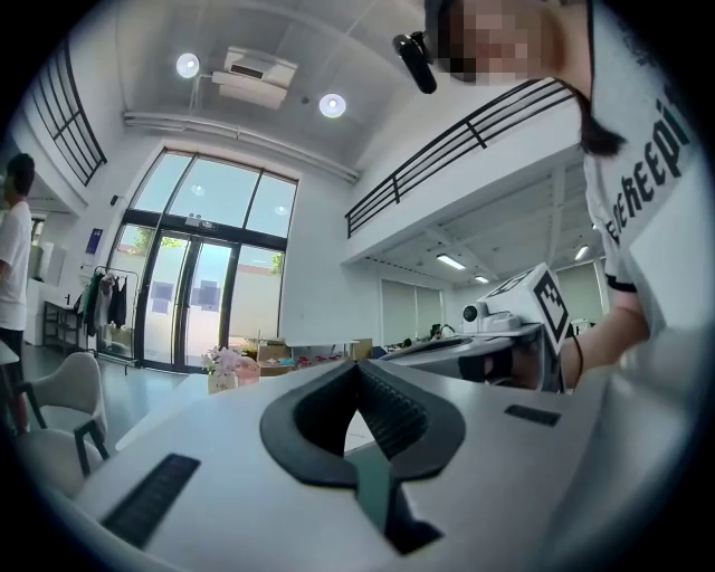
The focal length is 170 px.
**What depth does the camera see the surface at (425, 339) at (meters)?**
The distance between the lens and the surface at (425, 339) is 5.40 m.

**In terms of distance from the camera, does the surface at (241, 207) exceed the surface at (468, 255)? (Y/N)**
N

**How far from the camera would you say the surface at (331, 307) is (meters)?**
From the lens, the surface at (331, 307) is about 3.54 m away.

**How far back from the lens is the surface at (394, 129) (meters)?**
The range from the camera to the surface at (394, 129) is 3.05 m.

